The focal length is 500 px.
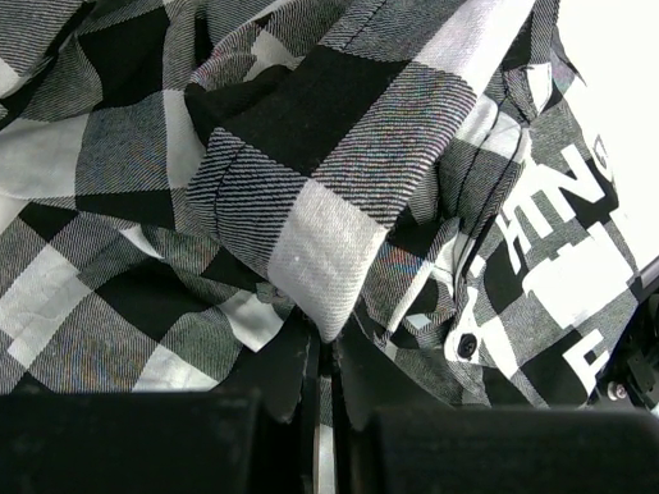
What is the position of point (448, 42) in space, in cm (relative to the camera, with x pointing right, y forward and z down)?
(2.8, 11.8, -4.8)

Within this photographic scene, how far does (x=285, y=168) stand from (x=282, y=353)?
0.133 feet

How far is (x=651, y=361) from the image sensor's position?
14.75 inches

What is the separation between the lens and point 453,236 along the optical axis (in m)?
0.203

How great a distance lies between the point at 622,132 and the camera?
0.414 meters

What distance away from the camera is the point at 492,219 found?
0.674 feet

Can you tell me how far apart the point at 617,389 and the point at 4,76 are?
40.2 centimetres

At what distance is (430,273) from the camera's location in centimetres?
19.2

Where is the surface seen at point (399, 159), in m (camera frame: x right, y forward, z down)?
(0.015, 0.107, -0.019)

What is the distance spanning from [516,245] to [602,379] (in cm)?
15.9

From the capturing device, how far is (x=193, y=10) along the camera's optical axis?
0.700 ft

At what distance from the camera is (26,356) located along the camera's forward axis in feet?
0.656

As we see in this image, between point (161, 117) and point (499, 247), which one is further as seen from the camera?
point (499, 247)

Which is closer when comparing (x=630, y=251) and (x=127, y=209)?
(x=127, y=209)

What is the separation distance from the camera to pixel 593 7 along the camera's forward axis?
0.418 metres

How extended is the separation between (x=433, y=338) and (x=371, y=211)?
5.75 inches

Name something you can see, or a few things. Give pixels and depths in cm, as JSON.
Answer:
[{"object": "shirt", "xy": [326, 242], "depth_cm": 10.5}]

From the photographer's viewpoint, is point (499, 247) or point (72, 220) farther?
point (499, 247)
